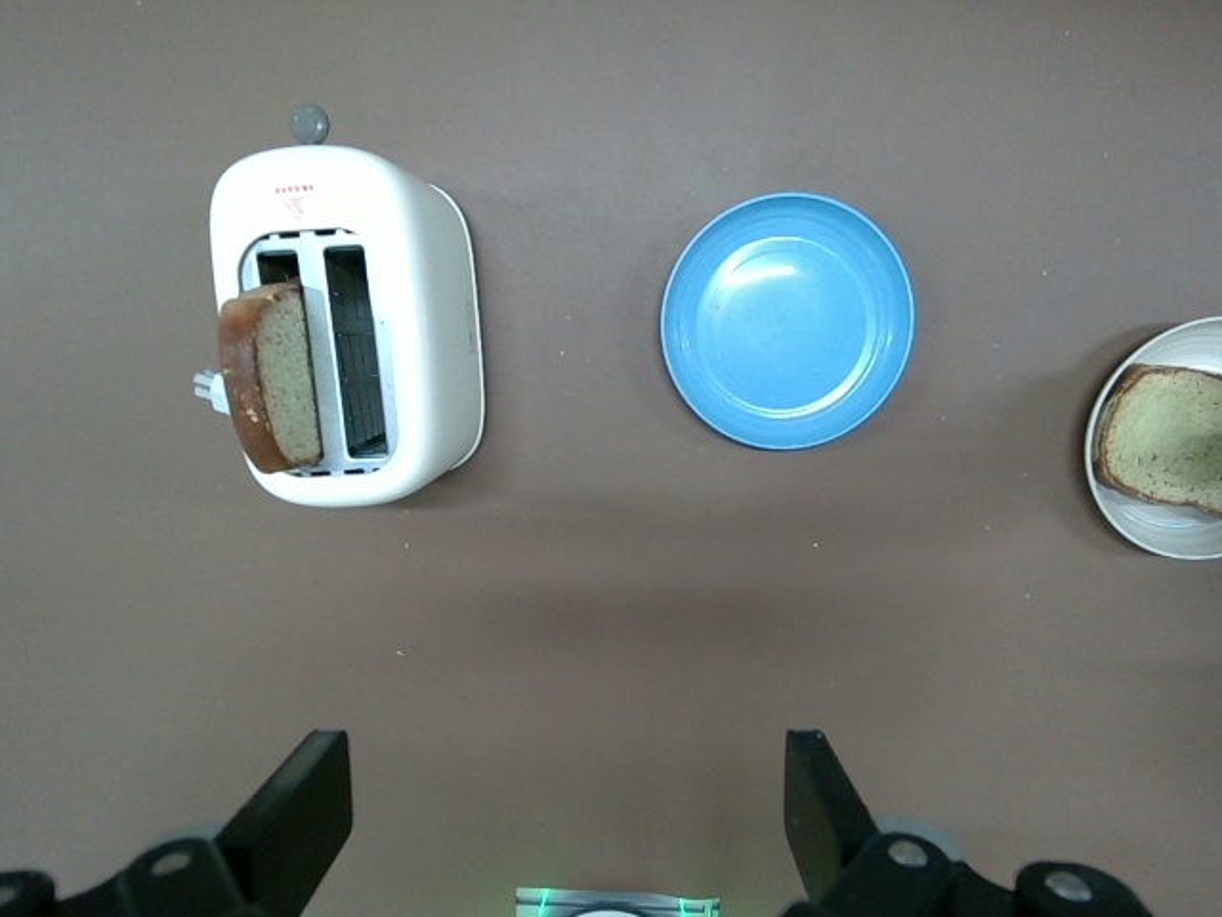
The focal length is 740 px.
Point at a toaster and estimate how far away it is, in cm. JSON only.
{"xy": [371, 239], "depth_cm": 44.0}
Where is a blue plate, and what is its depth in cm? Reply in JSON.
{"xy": [787, 304], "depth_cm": 59.1}
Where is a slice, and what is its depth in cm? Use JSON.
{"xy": [264, 335], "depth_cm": 39.8}
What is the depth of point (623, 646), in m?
0.66
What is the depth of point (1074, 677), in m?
0.65
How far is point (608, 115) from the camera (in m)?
0.57
